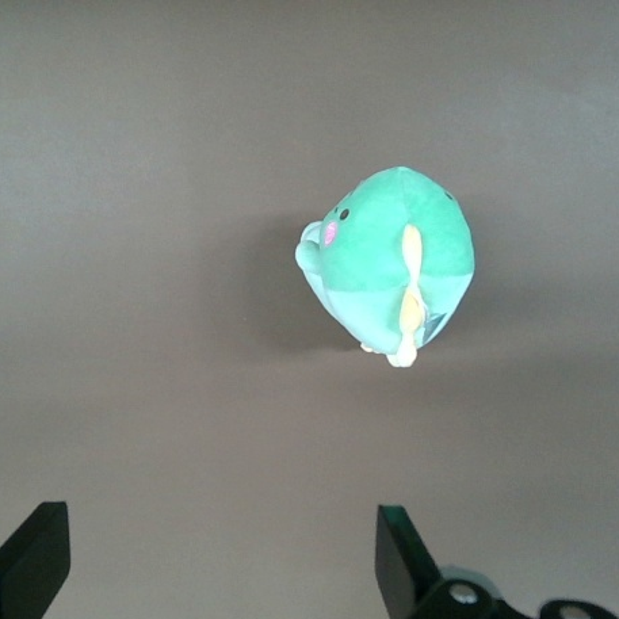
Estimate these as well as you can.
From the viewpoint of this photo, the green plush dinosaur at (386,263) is 32.8 centimetres away.
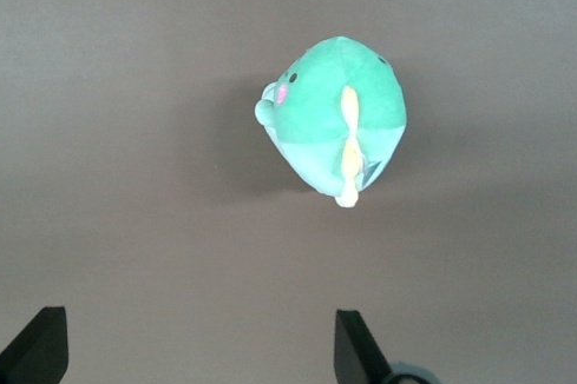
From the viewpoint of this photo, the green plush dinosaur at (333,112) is 33.2 centimetres away.
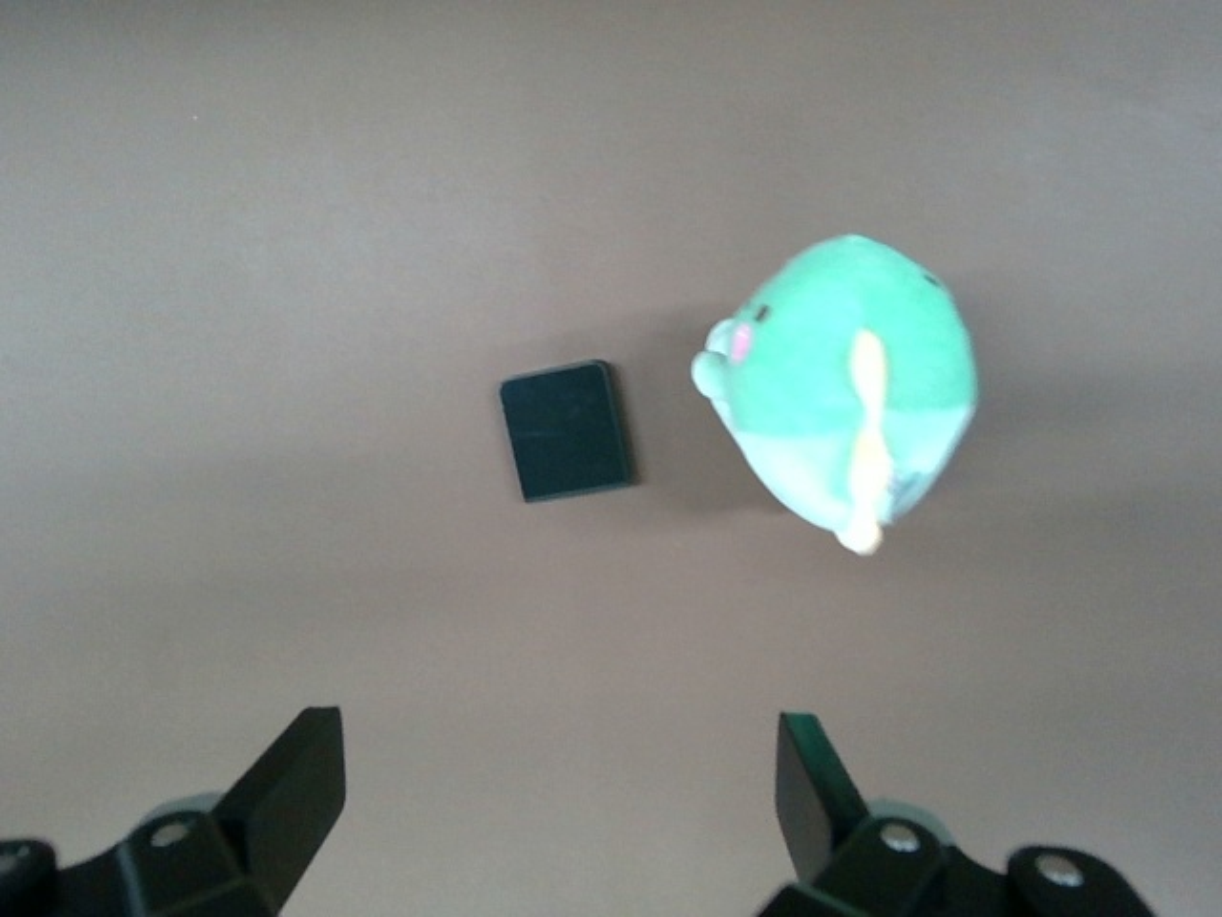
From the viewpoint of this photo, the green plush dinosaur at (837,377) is 28.6 centimetres away.
